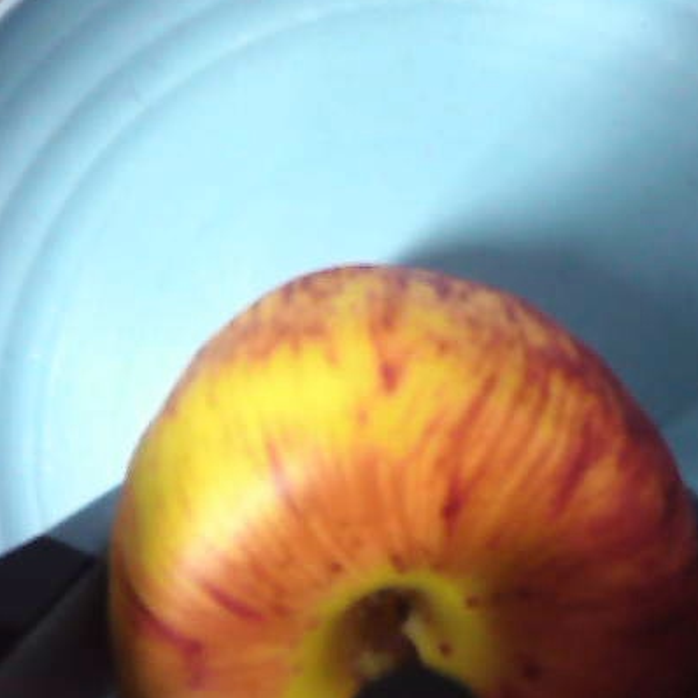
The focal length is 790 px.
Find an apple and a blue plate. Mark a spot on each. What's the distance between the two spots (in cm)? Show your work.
Apple: at (405, 505), depth ≈ 8.0 cm
Blue plate: at (92, 207), depth ≈ 14.4 cm
Gap across the image ≈ 6.8 cm
Depth gap = 14.4 - 8.0 = 6.4 cm
Total distance = sqrt(gap across the image^2 + depth gap^2) = sqrt(6.8^2 + 6.4^2) = 9.3 cm
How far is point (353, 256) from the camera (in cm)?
13.8
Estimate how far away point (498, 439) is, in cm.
8.2
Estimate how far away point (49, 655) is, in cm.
9.4
